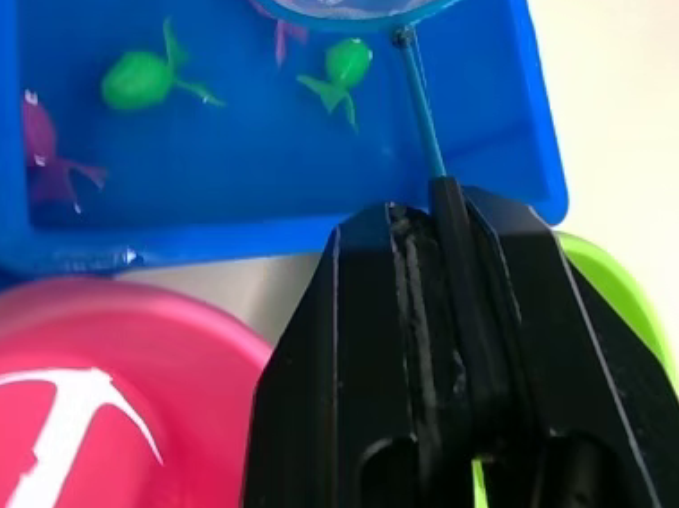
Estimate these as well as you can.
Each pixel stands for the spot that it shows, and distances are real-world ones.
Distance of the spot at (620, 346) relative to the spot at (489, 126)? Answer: The distance is about 0.209 m.
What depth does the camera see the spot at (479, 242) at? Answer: 0.074 m.
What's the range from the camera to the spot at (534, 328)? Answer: Depth: 0.063 m.
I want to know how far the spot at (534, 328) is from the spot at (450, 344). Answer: That's roughly 0.008 m.
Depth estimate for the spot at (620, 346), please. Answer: 0.063 m from the camera.
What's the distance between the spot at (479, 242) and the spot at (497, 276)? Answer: About 0.006 m apart.
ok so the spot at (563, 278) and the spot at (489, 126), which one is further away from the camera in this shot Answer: My answer is the spot at (489, 126).
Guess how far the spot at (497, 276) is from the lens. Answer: 0.069 m.
